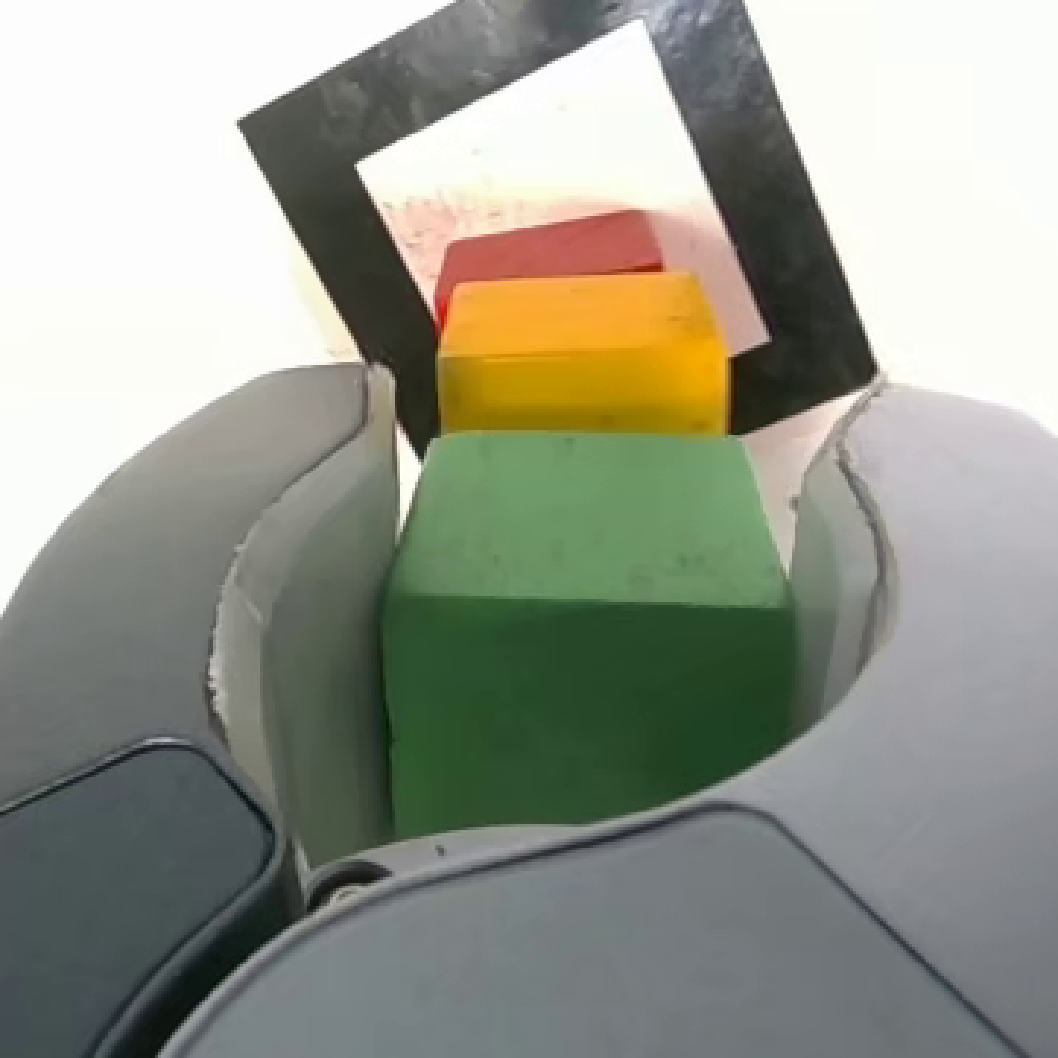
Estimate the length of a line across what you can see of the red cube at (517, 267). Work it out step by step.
Real size ≈ 4.4 cm
Edge pixels: (436, 291), (652, 228)
Size in the image = √((652 - 436)² + (291 - 228)²) = 225 px
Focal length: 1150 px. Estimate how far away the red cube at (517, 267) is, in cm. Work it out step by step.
Distance from the camera = focal length · real size / size in the image = 1150 · 4.4 / 225 = 22.5 cm
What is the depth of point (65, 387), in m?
0.262
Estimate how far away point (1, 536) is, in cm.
28.3
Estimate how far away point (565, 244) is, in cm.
22.2
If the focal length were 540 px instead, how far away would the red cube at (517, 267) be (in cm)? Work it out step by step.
Distance from the camera = focal length · real size / size in the image = 540 · 4.4 / 225 = 10.6 cm
